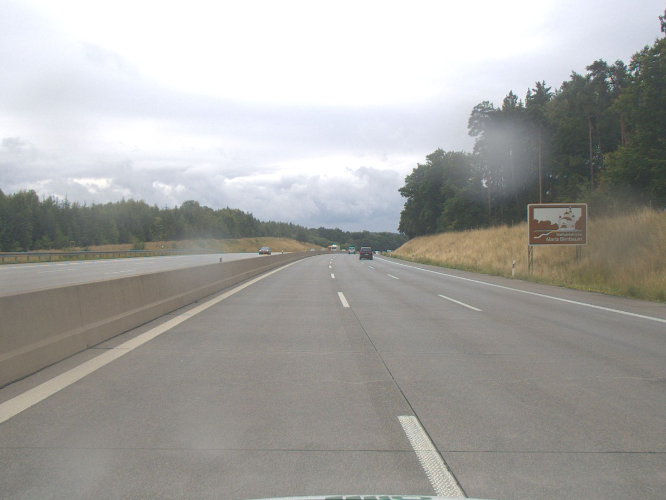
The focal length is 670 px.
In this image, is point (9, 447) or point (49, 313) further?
point (49, 313)

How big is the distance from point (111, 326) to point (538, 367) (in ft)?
22.2

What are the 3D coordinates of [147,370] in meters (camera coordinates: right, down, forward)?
(-2.29, 1.41, 8.35)

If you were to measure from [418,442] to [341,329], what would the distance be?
289 inches

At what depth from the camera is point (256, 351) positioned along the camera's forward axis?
9894mm

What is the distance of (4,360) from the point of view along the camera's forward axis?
23.9 ft

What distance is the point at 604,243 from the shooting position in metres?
39.3

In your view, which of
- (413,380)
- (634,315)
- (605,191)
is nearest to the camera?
(413,380)

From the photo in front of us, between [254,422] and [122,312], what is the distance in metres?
6.78

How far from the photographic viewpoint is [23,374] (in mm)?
7662

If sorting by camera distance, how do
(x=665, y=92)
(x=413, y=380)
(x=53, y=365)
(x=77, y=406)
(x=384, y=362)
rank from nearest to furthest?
(x=77, y=406)
(x=413, y=380)
(x=53, y=365)
(x=384, y=362)
(x=665, y=92)

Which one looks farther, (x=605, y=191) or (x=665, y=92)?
(x=605, y=191)

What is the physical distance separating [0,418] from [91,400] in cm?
92

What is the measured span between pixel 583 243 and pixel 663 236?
22.9ft

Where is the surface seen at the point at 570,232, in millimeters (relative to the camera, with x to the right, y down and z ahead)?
(14349, -1025, 40426)

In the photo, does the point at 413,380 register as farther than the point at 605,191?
No

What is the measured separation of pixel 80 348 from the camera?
952 centimetres

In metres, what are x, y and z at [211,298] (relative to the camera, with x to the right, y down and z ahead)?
(-3.52, 1.34, 19.58)

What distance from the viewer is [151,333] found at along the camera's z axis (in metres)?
11.7

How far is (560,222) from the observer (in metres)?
40.4

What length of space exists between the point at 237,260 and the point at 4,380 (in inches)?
878

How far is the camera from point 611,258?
36.1m

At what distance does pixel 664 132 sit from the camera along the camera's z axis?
5713cm
